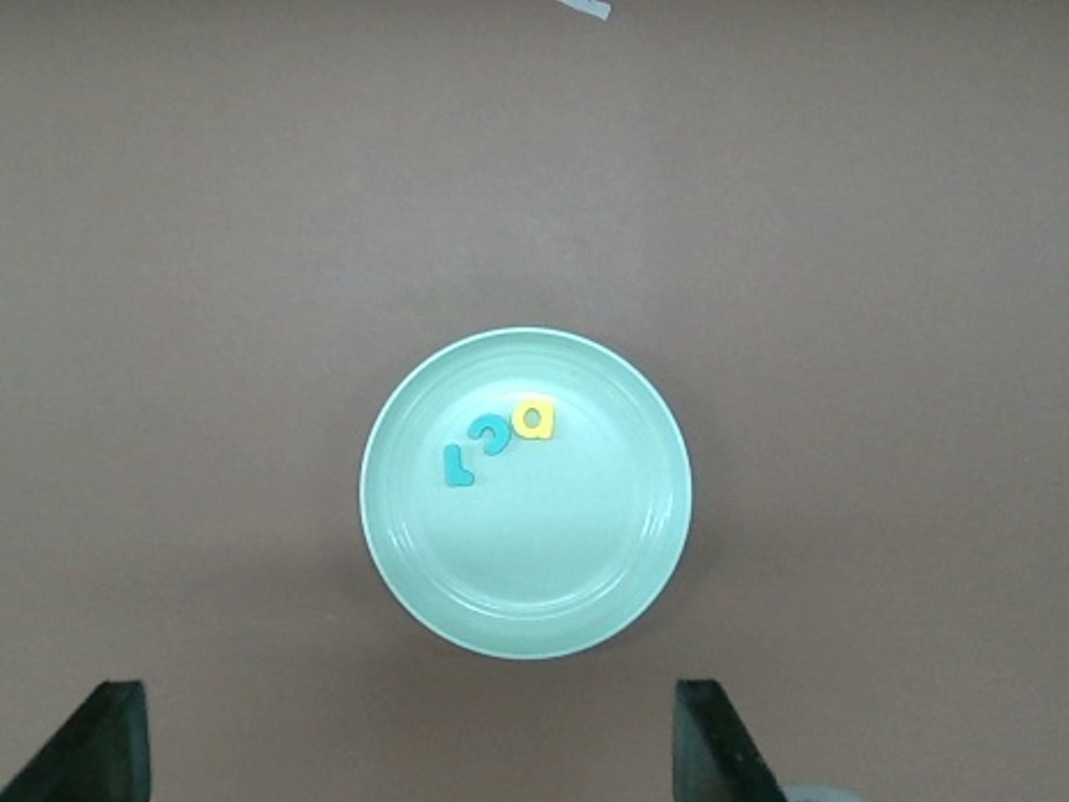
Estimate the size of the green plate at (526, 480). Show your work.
Physical span: about 19.7 cm
Edges: (360, 494), (690, 494)
Span in the image = 690 - 360 = 330 px
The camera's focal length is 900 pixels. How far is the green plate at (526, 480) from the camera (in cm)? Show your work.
Distance = focal length * physical span / span in the image = 900 * 19.7 / 330 = 53.7 cm
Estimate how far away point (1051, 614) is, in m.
0.545
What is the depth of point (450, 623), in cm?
53.5
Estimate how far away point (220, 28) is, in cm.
57.0
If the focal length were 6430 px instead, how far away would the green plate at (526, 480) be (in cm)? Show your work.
Distance = focal length * physical span / span in the image = 6430 * 19.7 / 330 = 383.9 cm
